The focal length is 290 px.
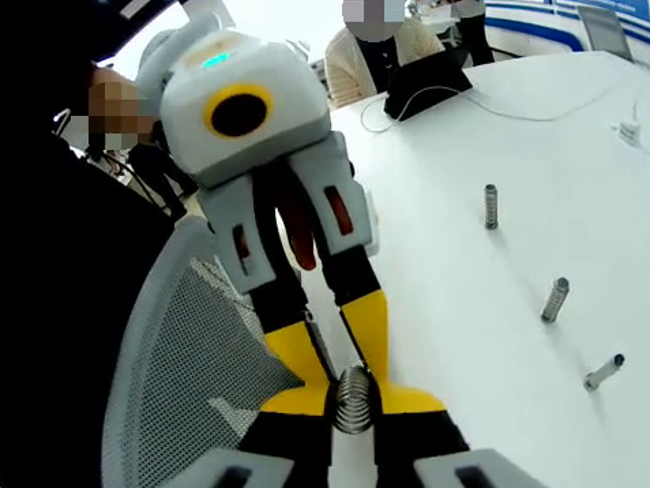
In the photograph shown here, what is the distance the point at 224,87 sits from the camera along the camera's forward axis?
3.50 inches

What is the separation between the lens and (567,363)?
6.34 inches

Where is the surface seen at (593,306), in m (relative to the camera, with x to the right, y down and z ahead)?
(0.247, 0.057, 0.174)

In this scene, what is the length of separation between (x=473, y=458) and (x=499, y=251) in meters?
0.27

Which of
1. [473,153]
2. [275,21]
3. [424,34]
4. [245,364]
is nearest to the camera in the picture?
[245,364]

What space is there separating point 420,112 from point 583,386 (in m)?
0.57

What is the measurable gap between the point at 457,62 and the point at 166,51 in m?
0.62

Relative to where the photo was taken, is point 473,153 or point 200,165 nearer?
point 200,165

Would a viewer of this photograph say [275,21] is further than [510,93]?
Yes

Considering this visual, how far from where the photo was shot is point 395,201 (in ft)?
1.27

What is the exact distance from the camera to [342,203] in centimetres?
13.4

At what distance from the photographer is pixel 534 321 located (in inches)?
7.91

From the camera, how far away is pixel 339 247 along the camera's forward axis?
0.13 metres

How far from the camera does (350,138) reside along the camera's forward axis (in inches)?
22.76

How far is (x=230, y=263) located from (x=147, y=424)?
0.20m

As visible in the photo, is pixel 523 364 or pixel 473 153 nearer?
pixel 523 364

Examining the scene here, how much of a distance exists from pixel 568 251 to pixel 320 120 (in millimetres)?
281

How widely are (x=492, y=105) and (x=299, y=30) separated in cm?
408.5

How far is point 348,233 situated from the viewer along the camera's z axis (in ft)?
0.43

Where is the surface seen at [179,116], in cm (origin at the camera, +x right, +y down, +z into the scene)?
(-5.7, -4.9, 9.3)

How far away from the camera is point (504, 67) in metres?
0.57

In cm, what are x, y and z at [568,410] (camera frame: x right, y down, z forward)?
(18.9, 13.4, 13.5)

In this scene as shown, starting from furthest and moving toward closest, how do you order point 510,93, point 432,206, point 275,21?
point 275,21 → point 510,93 → point 432,206
